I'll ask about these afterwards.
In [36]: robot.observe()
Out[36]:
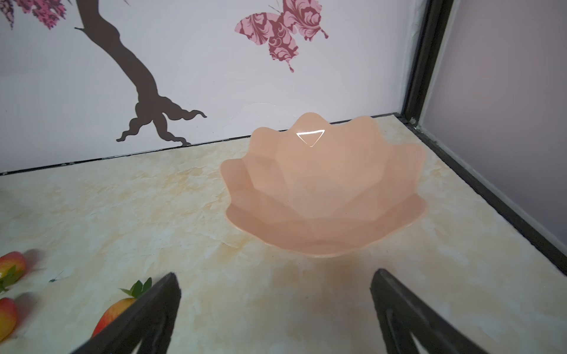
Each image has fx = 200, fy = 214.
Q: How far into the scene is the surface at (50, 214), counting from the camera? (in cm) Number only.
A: 38.1
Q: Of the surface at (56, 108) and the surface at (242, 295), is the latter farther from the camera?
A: No.
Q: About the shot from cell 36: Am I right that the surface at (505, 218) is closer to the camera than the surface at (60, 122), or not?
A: Yes.
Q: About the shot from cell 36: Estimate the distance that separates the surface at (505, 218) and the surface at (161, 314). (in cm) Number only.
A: 37.1
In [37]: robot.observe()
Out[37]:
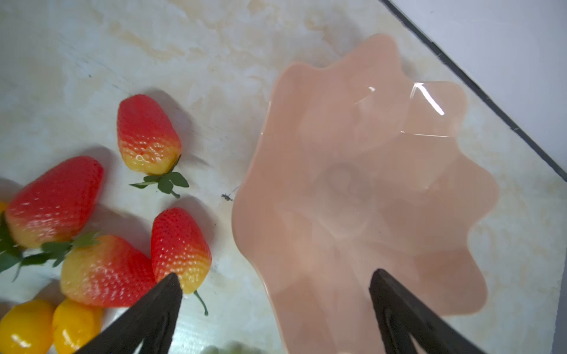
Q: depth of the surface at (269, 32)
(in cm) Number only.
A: 20.9
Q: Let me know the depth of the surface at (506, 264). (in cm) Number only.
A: 30.6
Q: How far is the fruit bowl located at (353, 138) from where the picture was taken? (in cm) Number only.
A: 22.0
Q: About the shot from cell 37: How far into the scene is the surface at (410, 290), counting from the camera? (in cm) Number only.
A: 19.6
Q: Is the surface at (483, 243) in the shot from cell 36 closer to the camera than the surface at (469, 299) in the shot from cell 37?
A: No.
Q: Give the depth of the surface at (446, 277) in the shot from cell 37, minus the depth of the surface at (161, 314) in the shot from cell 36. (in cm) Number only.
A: 11.1
